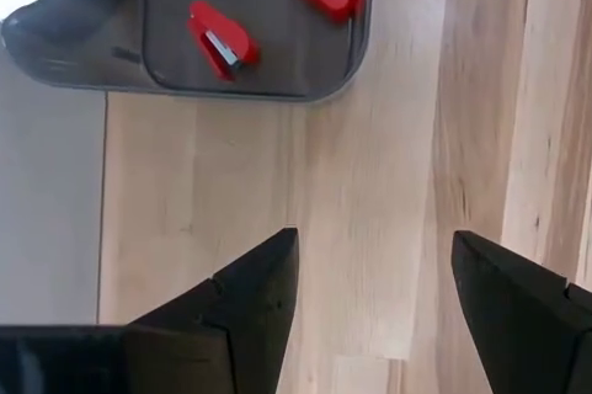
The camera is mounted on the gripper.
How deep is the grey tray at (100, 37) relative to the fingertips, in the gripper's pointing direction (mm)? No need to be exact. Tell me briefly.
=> About 130 mm, forward only.
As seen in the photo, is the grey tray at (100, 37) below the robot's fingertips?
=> No.
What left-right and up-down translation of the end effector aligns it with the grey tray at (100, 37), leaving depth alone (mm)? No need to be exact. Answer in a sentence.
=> Move the gripper 144 mm left and 57 mm up.
